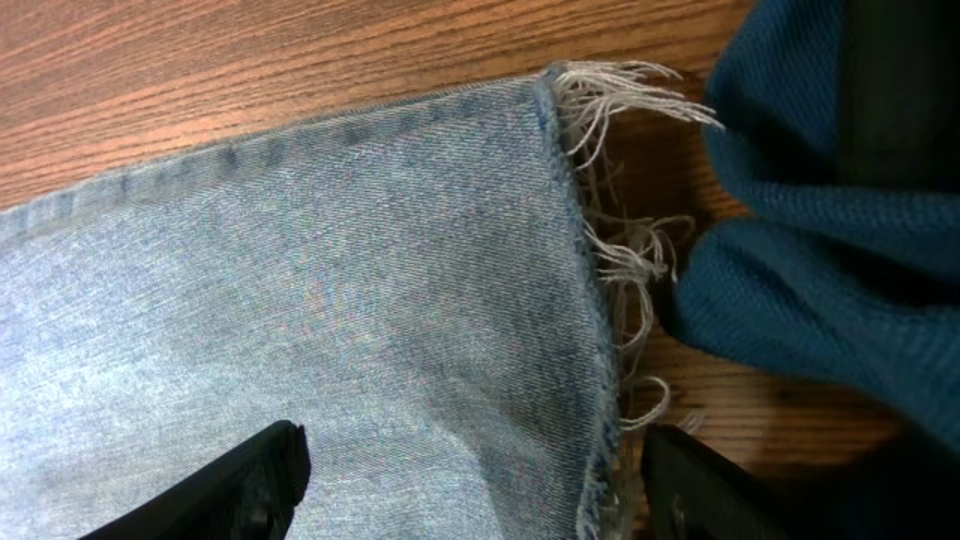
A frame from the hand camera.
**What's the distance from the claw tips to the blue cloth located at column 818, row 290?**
64 millimetres.

